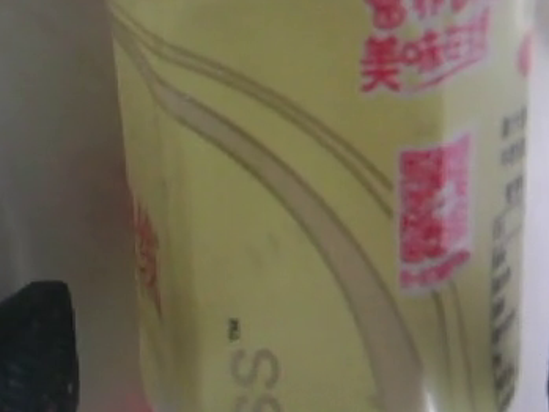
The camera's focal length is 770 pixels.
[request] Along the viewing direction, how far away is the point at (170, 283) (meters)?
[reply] 0.107 meters
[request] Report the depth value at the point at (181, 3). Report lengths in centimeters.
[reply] 9.0 centimeters
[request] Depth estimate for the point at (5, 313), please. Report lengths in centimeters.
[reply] 10.7 centimeters
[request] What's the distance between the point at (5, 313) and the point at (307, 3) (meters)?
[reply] 0.058 meters
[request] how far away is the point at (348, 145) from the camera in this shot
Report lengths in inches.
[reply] 3.6 inches
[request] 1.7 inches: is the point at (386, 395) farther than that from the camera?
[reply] yes
